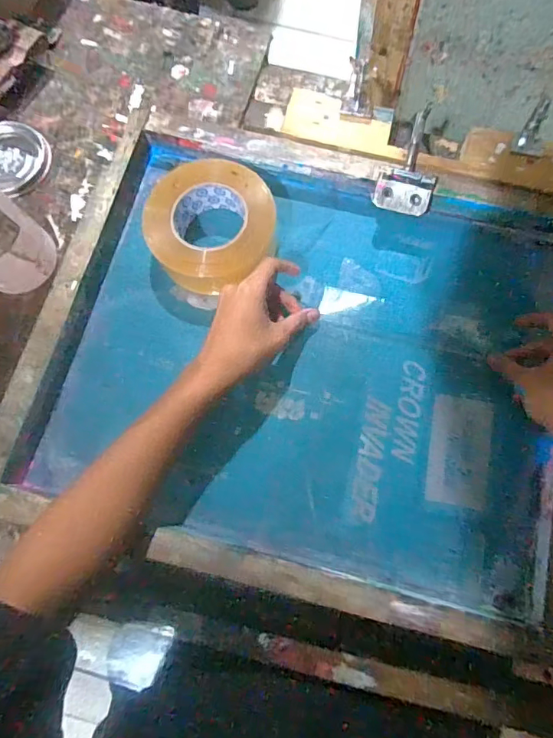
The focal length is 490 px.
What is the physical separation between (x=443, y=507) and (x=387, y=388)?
13.0cm

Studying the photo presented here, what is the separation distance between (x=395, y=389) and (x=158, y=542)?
10.63 inches

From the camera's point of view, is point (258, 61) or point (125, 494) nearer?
point (125, 494)

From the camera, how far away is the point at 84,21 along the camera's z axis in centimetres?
63.6

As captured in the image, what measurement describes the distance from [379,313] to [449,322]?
0.077m

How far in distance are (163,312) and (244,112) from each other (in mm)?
277

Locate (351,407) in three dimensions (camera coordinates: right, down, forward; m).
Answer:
(0.079, 0.040, 0.513)

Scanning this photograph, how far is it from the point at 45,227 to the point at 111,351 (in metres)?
0.169

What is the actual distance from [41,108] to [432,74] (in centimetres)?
49.8

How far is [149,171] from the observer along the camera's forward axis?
0.573 metres

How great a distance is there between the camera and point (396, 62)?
2.006 ft

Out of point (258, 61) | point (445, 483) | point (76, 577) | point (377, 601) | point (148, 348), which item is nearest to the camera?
point (76, 577)

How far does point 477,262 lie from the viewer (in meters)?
0.518

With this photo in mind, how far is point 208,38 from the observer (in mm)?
619

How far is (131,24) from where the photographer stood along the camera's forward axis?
2.075 feet

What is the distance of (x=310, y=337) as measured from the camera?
525 millimetres

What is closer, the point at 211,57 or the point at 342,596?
the point at 342,596

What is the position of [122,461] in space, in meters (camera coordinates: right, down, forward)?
(-0.124, 0.075, 0.416)

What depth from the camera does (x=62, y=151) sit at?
604mm

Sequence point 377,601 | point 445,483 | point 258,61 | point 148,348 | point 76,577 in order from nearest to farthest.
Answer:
1. point 76,577
2. point 377,601
3. point 445,483
4. point 148,348
5. point 258,61

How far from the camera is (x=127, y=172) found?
556 millimetres

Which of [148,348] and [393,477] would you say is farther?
[148,348]

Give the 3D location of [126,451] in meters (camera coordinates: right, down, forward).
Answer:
(-0.122, 0.067, 0.419)
